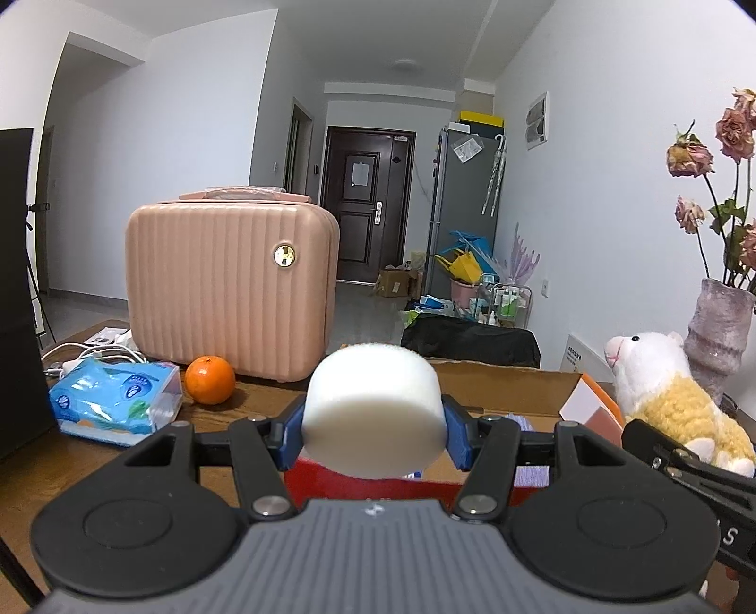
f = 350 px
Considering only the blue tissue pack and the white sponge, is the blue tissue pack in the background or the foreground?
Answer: the background
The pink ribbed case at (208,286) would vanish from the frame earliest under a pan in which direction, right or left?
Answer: right
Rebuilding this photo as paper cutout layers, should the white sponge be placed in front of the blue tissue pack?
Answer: yes
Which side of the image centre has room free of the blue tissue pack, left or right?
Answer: right
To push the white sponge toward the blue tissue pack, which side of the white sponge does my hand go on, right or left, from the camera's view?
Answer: right
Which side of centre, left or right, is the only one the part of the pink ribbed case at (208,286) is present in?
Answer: left
